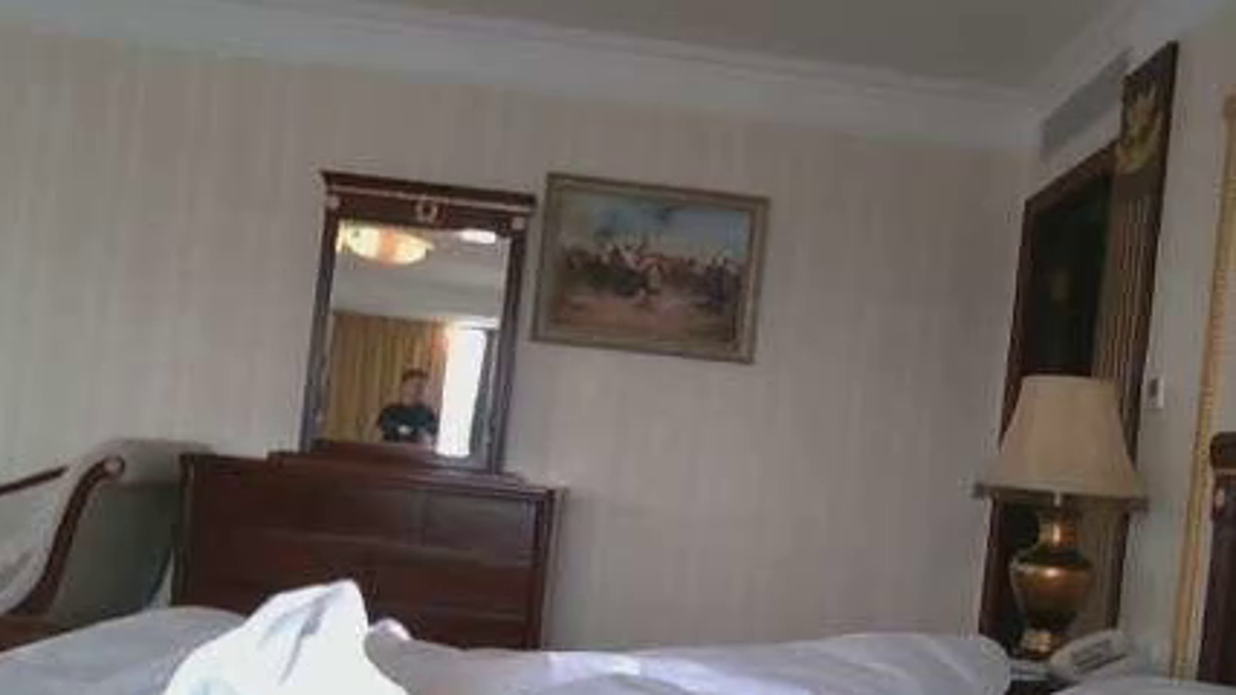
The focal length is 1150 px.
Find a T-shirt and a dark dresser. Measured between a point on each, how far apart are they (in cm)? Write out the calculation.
T-shirt: pixel (400, 424), depth ≈ 396.0 cm
Dark dresser: pixel (447, 554), depth ≈ 354.8 cm
Difference across the image ≈ 49.6 cm
Depth difference = 396.0 − 354.8 = 41.2 cm
Straight-line distance = √(difference across the image² + depth difference²) = √(49.6² + 41.2²) = 64.5 cm
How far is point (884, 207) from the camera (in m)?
4.12
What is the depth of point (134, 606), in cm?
365.4
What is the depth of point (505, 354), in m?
3.98
